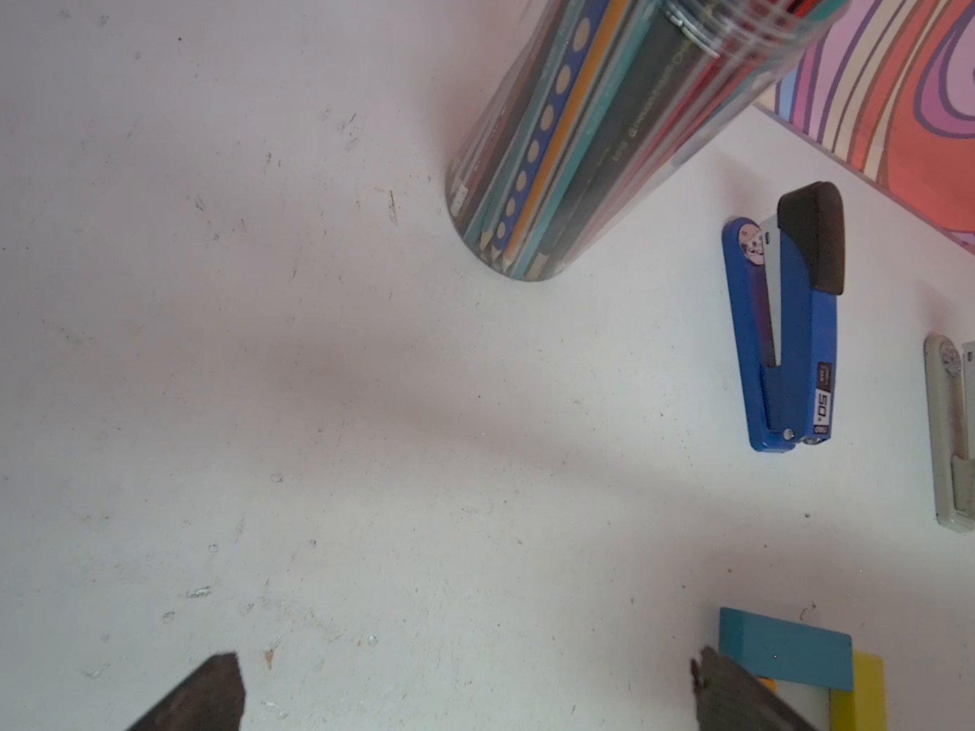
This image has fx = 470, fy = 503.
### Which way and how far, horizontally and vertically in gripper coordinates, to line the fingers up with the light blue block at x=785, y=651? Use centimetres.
17.2 cm right and 13.3 cm down

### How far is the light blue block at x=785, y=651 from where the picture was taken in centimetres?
25.4 cm

